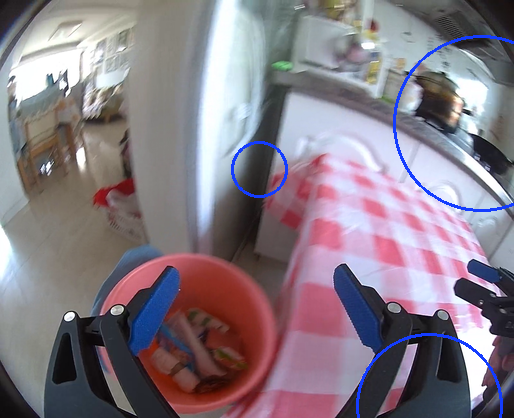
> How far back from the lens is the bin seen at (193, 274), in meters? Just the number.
0.280
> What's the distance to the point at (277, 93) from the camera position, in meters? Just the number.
0.634
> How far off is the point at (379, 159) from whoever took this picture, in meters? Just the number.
0.479
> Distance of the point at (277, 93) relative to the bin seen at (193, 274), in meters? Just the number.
0.661
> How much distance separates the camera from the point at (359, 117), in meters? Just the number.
0.436
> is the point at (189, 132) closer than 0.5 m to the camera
yes
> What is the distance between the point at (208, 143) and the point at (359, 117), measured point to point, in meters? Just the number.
0.409
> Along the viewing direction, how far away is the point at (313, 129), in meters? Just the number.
0.498
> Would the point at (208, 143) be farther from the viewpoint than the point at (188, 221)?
no
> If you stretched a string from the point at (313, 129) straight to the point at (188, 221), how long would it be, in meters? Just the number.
0.401
